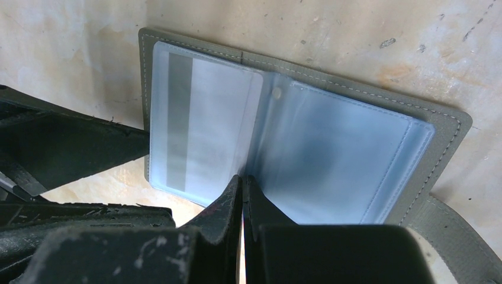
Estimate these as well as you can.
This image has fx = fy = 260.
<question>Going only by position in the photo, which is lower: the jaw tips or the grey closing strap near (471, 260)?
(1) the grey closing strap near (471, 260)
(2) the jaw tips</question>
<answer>(1) the grey closing strap near (471, 260)</answer>
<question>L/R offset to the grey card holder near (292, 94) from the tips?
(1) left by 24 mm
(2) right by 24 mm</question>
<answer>(2) right by 24 mm</answer>
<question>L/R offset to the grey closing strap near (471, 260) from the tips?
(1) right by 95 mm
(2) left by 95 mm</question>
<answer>(1) right by 95 mm</answer>
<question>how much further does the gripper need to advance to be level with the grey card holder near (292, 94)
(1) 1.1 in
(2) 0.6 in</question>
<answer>(2) 0.6 in</answer>
